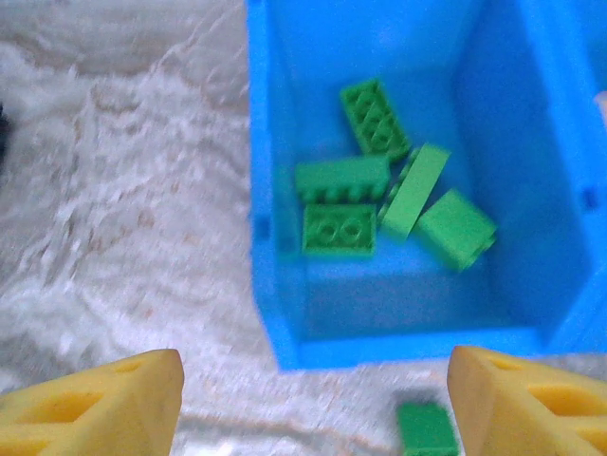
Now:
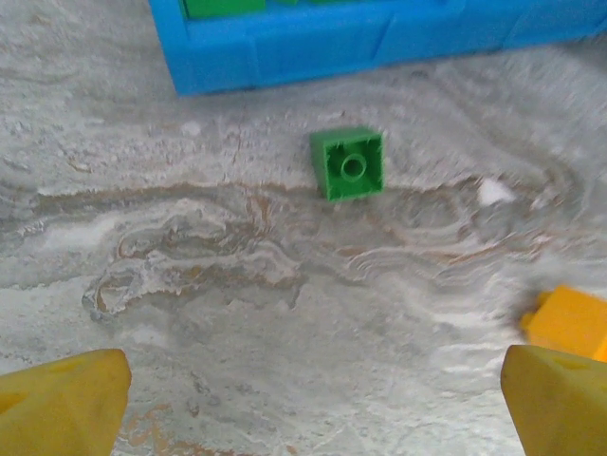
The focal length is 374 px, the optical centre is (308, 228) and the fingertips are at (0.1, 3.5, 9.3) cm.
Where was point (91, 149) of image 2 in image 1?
[220, 375]
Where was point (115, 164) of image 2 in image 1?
[236, 393]
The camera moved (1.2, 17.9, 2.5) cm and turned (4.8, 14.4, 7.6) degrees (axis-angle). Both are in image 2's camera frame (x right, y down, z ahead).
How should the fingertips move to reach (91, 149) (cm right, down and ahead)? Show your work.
In image 1: (220, 375)
Lens distortion: small
Corrected for the turn = (220, 375) rotated by (-4.8, -14.4, -7.6) degrees = (133, 447)
Disparity in y = 447 − 149 = 298 px
Pixels from centre = 447 − 228 = 219 px
Depth = (focal length × move down − pixels from centre × move ahead) ÷ disparity = (374 × 17.9 − 219 × 2.5) ÷ 298 = (6694.6 − 547.5) ÷ 298 = 6147.1 ÷ 298 = 20.6 cm
Right of the camera ≈ -12.1 cm
Down from the camera ≈ -4.4 cm
From the fingertips = (right, down, depth) − fingertips = (-12.1, -4.4, 20.6) − (0.1, 3.5, 9.3) = (-12.2, -7.9, 11.3) cm
Is that point where the fingertips would close? no
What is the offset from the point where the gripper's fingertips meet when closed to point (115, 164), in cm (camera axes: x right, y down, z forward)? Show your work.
In image 1: (236, 393)
Lens distortion: small
Corrected for the turn = (236, 393) rotated by (-4.8, -14.4, -7.6) degrees = (154, 463)
Disparity in y = 463 − 164 = 299 px
Pixels from centre = 463 − 228 = 235 px
Depth = (focal length × move down − pixels from centre × move ahead) ÷ disparity = (374 × 17.9 − 235 × 2.5) ÷ 299 = (6694.6 − 587.5) ÷ 299 = 6107.1 ÷ 299 = 20.4 cm
Right of the camera = (x − centre x) × depth ÷ focal length = (115 − 308) × 20.4 ÷ 374 = -10.5 cm
Down from the camera = (y − centre y) × depth ÷ focal length = (164 − 228) × 20.4 ÷ 374 = -3.5 cm
From the fingertips = (right, down, depth) − fingertips = (-10.5, -3.5, 20.4) − (0.1, 3.5, 9.3) = (-10.6, -7.0, 11.1) cm
Is that point where the fingertips would close? no
